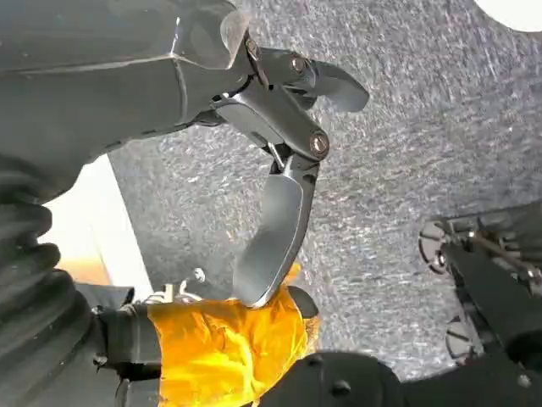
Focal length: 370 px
Please report the distance between the lens and the spot at pixel (194, 192). I need it in centimetres. Round it. Write numbers in words. One hundred eleven centimetres.
Which is closest to the camera between the spot at pixel (394, 89) and the spot at pixel (150, 246)? The spot at pixel (394, 89).
Tell me how far it is between the spot at pixel (463, 186) and the spot at pixel (81, 214). I need it in centimetres. Round it. Write numbers in words. One hundred twenty-five centimetres.
I want to know how far the spot at pixel (457, 210) is from the camera. I need it in centimetres. Round it. Write numbers in words. Sixty-one centimetres.
